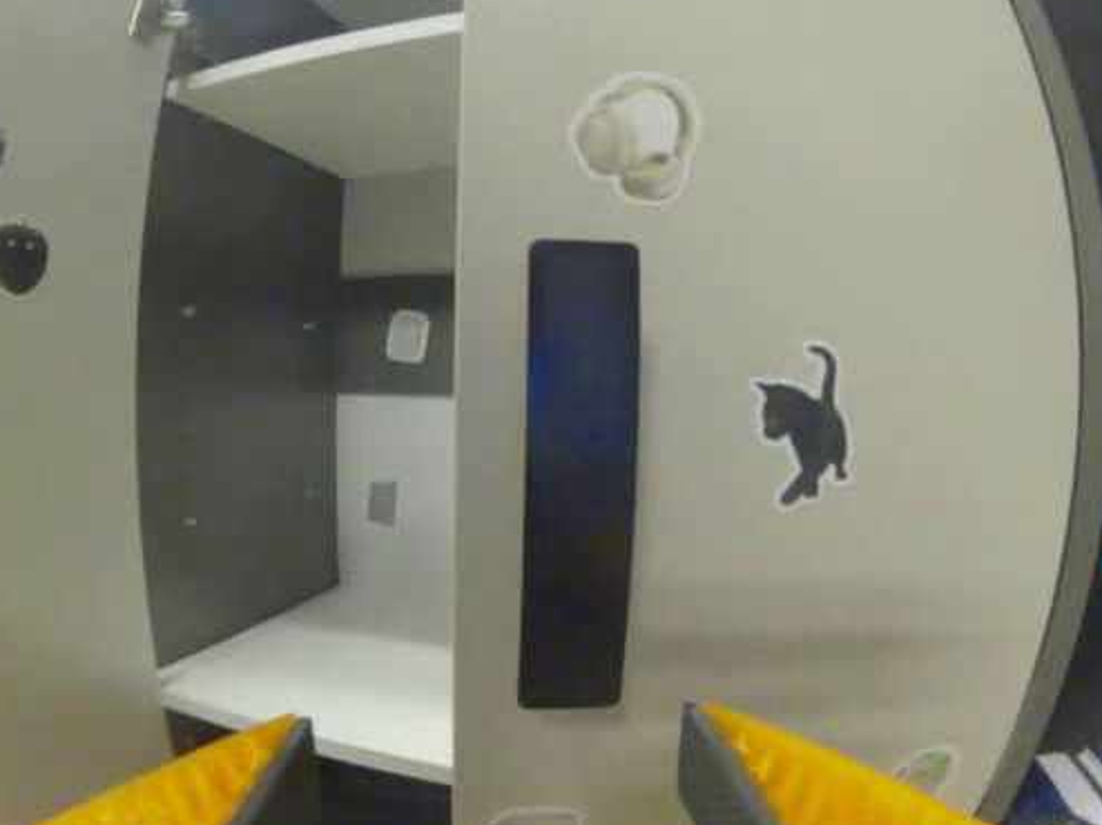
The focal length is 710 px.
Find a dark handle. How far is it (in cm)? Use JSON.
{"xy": [581, 473], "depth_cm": 23.2}
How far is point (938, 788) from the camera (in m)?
0.23
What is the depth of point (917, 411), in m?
0.23
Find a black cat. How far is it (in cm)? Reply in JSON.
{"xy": [804, 424], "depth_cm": 23.0}
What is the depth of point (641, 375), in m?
0.23
